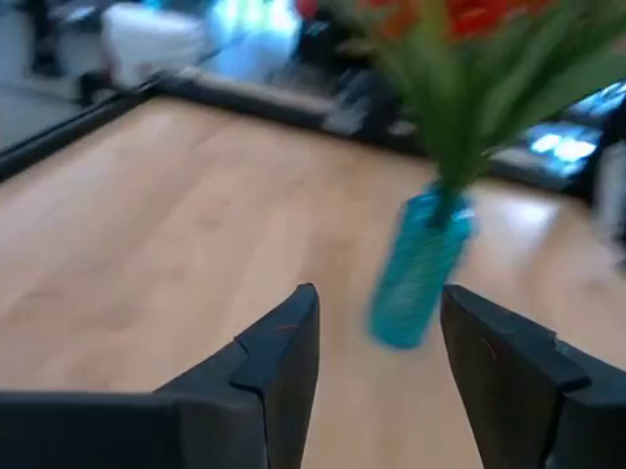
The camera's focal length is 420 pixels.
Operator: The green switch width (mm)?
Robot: I can't tell, because I don't see any green switch.
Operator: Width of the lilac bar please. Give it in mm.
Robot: No lilac bar in view, so I can't say.
